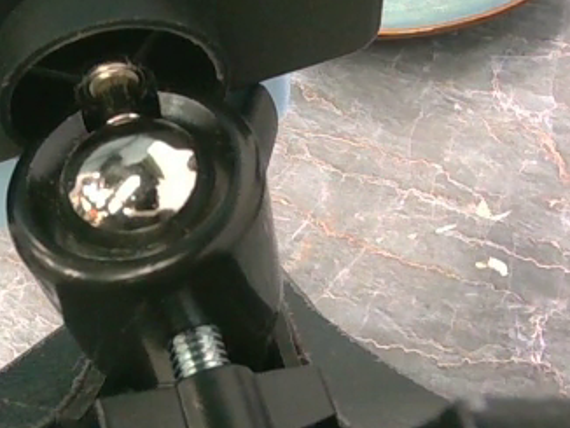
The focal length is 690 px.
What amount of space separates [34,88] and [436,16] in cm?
26.4

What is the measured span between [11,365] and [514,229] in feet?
0.714

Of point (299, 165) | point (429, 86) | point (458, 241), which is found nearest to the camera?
point (458, 241)

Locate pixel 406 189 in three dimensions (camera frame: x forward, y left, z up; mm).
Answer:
(281, -48, 10)

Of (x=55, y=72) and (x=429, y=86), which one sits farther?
(x=429, y=86)

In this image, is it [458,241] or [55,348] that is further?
[458,241]

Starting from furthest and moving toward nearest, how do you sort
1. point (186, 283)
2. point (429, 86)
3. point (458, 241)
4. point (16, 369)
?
point (429, 86) > point (458, 241) > point (16, 369) > point (186, 283)

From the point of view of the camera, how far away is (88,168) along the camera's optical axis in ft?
0.225

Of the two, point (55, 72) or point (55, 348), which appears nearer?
point (55, 72)

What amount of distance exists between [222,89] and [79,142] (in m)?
0.018

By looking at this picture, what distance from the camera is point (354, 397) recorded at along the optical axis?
0.080 m

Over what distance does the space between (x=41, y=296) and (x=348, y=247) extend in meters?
0.120

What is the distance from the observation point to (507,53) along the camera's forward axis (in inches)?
12.75

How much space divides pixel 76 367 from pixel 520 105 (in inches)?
10.26

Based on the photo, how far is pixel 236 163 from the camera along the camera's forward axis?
0.232 feet

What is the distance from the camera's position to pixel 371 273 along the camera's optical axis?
0.259 meters

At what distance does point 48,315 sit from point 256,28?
19.9cm

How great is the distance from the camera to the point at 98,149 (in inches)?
2.72

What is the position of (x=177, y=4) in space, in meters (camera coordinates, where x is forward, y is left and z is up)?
(0.073, 0.012, 0.023)

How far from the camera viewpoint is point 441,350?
0.790 feet

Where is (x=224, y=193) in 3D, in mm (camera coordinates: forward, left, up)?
(69, 6, 2)

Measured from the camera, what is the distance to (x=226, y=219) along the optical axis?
6.7 cm

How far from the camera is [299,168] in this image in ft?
0.951
